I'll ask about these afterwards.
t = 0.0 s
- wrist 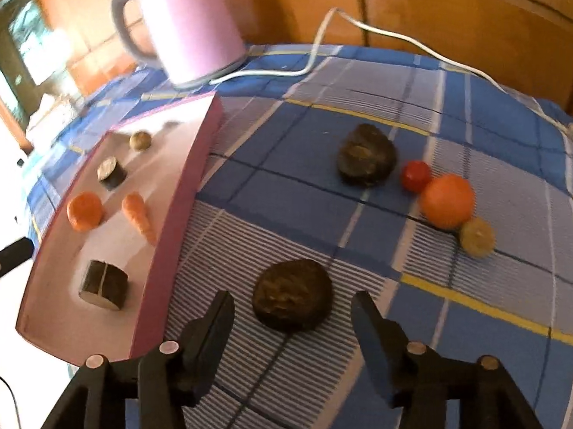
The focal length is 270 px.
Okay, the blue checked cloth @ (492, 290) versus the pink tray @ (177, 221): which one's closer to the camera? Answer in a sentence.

Between the blue checked cloth @ (492, 290) and the pink tray @ (177, 221), the one that comes first in depth is the blue checked cloth.

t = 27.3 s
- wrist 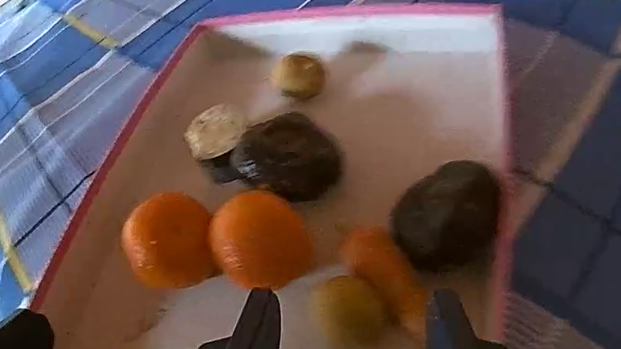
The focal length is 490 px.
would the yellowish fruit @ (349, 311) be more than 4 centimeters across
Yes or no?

no

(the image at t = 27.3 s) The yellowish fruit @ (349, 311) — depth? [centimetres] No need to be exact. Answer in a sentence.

The yellowish fruit @ (349, 311) appears at a camera distance of 16 centimeters.

